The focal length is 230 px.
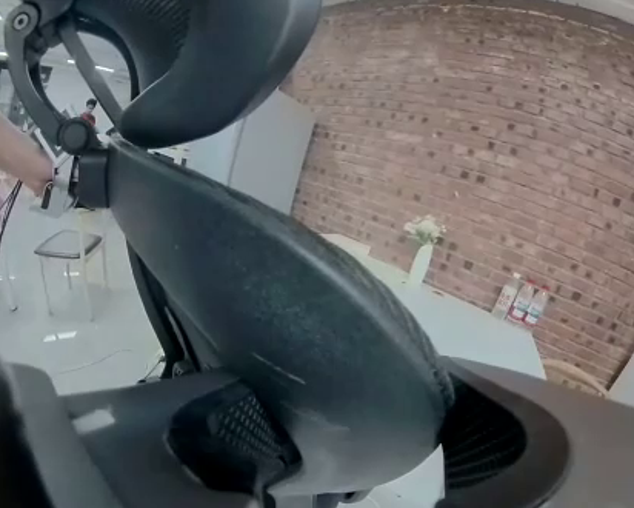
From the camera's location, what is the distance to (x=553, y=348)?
2.369 ft

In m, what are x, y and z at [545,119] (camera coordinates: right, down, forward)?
(1.026, -0.632, 0.655)

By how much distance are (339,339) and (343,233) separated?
1381mm

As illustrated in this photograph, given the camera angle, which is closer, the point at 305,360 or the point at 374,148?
the point at 305,360

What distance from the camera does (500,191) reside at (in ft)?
2.777

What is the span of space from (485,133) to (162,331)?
1.376m

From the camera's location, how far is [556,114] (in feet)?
2.022

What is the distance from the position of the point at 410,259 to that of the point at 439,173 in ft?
1.577

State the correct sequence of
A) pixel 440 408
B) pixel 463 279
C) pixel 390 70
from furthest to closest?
pixel 390 70 → pixel 463 279 → pixel 440 408

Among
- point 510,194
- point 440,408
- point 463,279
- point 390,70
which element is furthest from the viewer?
point 390,70

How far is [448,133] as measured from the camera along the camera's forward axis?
0.970 meters

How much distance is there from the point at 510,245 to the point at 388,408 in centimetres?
116.6

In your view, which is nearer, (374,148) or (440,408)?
(440,408)

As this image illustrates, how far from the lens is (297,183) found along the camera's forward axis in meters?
1.638

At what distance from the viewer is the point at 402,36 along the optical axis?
104.5cm

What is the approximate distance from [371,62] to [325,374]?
5.656 feet

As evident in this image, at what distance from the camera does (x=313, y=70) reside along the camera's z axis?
1.499 metres

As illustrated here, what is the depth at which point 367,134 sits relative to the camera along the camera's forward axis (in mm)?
1269

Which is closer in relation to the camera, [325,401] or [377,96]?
[325,401]

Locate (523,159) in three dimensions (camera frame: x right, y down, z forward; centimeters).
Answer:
(93.2, -43.9, 75.7)

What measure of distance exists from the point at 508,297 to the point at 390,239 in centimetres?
67.7

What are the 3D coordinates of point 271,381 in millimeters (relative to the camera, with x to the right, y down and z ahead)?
(-16, 42, 73)

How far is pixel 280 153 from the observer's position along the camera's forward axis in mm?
1348
